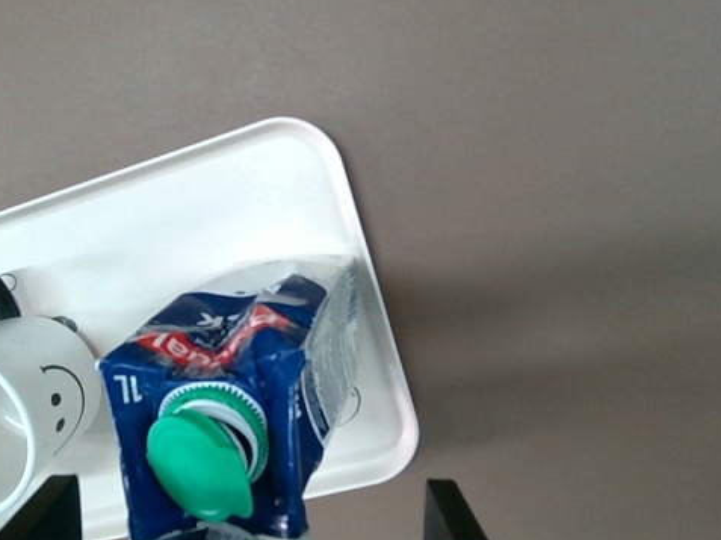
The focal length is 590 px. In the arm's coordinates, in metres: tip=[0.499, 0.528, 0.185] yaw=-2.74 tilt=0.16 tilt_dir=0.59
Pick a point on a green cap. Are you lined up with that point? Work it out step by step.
Green cap: pixel (194, 459)
Where the gripper would land: (258, 493)
Gap right in the picture ≈ -0.014 m
Gap up in the picture ≈ 0.016 m
Picture right, in the arm's axes = (cos(yaw), sin(yaw)) = (cos(-2.74), sin(-2.74)) = (-0.920, -0.391)
Picture up, in the arm's axes = (-sin(yaw), cos(yaw)) = (0.391, -0.920)
Move = gap right * picture right + gap up * picture up = -0.014 * (-0.920, -0.391) + 0.016 * (0.391, -0.920) = (0.019, -0.009) m
New position = tip + move = (0.499, 0.528) + (0.019, -0.009) = (0.518, 0.519) m
Distance to move = sqrt(0.019^2 + (-0.009)^2) = 0.021 m
Lined up (within 0.02 m)? 0.021 >= 0.02, so no
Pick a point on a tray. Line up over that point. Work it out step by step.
Tray: pixel (100, 251)
Where the gripper would land: (258, 493)
Gap right in the picture ≈ -0.138 m
Gap up in the picture ≈ 0.050 m
Picture right, in the arm's axes = (cos(yaw), sin(yaw)) = (cos(-2.74), sin(-2.74)) = (-0.920, -0.391)
Picture up, in the arm's axes = (-sin(yaw), cos(yaw)) = (0.391, -0.920)
Move = gap right * picture right + gap up * picture up = -0.138 * (-0.920, -0.391) + 0.050 * (0.391, -0.920) = (0.147, 0.008) m
New position = tip + move = (0.499, 0.528) + (0.147, 0.008) = (0.646, 0.536) m
Distance to move = sqrt(0.147^2 + 0.008^2) = 0.147 m
Lined up before the move (within 0.02 m)? 0.147 >= 0.02, so no
